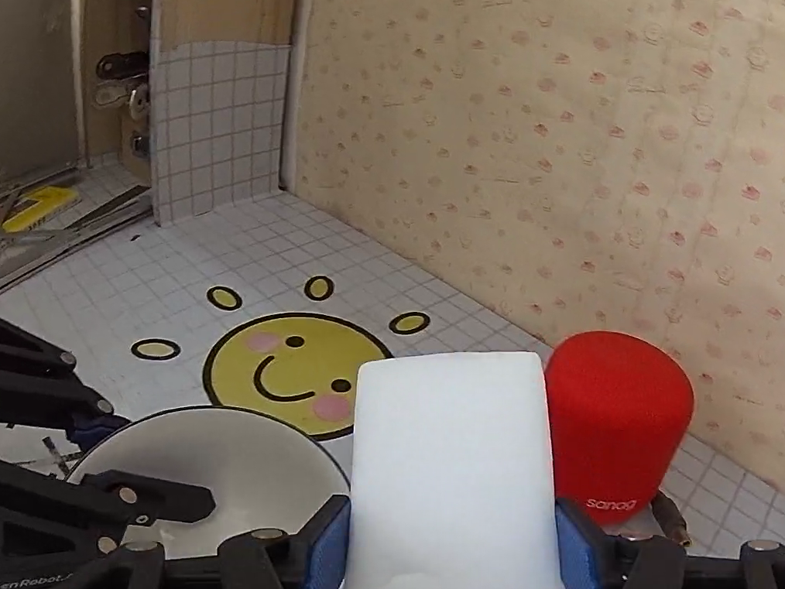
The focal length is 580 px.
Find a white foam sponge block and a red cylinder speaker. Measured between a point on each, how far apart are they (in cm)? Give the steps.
White foam sponge block: at (452, 566), depth ≈ 12.6 cm
Red cylinder speaker: at (619, 398), depth ≈ 25.5 cm
Gap across the image ≈ 8.1 cm
Depth gap = 25.5 - 12.6 = 12.9 cm
Total distance = √(gap across the image² + depth gap²) = √(8.1² + 12.9²) = 15.2 cm
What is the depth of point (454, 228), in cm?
43.5
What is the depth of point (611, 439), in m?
0.252
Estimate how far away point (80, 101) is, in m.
0.505
